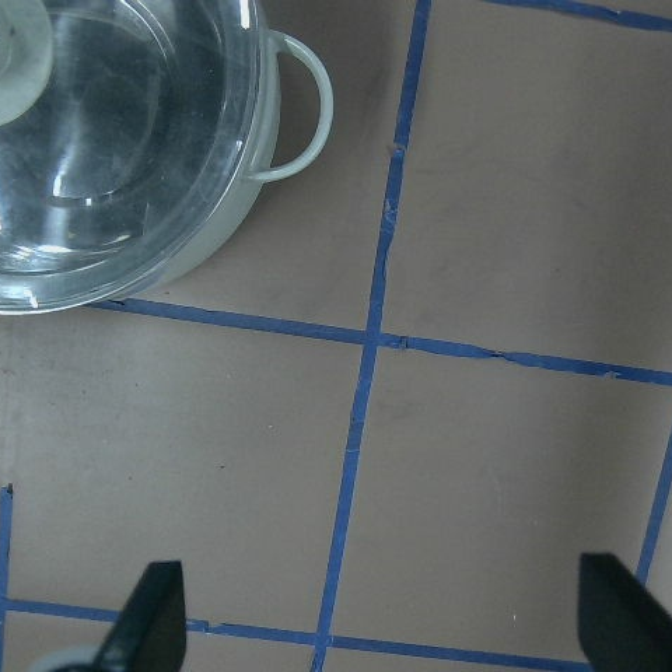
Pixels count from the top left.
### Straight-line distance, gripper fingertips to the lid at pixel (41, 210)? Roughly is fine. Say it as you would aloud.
Thirty centimetres

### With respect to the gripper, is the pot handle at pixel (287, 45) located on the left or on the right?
Left

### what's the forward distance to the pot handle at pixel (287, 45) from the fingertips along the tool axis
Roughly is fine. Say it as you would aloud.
Seventeen centimetres

